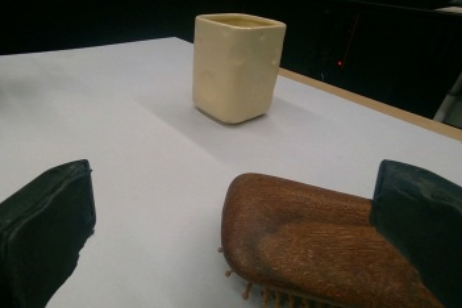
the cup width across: 95 mm
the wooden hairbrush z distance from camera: 146 mm
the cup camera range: 279 mm
